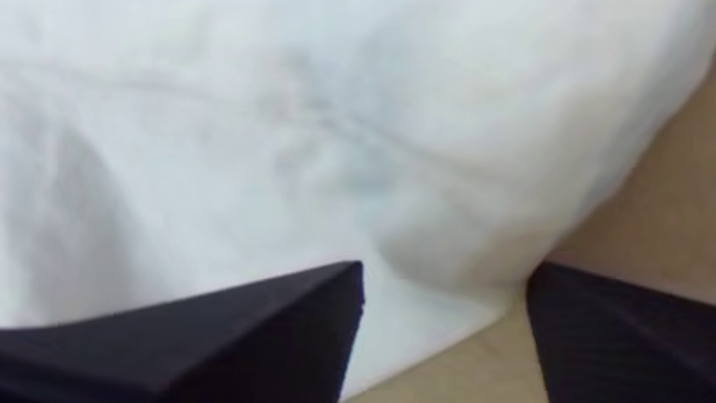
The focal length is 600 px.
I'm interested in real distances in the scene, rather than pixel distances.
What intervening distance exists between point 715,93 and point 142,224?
0.430 ft

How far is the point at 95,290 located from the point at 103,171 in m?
0.037

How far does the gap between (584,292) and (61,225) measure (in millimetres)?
135

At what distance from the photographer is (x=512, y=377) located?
13.4cm

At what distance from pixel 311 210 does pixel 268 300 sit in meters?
0.048

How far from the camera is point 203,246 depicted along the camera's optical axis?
0.140m

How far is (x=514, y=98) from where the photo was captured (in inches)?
3.86

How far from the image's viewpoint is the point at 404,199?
11.5 cm

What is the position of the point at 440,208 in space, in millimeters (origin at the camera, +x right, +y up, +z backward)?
(15, -1, -112)

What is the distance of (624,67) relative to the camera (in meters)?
0.093

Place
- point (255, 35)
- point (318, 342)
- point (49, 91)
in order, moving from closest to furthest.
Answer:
point (318, 342), point (255, 35), point (49, 91)

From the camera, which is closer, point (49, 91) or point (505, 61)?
point (505, 61)

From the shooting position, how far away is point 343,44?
0.110 meters

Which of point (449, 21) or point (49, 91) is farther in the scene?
point (49, 91)

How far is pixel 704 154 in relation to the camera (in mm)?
99

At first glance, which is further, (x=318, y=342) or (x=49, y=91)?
(x=49, y=91)

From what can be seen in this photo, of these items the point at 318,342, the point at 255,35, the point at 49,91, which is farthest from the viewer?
the point at 49,91

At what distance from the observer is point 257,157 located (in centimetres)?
12.7

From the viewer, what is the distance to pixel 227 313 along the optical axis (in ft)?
0.239

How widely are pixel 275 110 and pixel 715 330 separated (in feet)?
0.297

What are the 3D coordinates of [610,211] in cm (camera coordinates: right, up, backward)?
(4.9, -0.3, -11.0)

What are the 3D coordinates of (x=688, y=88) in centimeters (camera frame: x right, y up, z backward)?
(5.9, 1.9, -9.5)

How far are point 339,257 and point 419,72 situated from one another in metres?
0.043
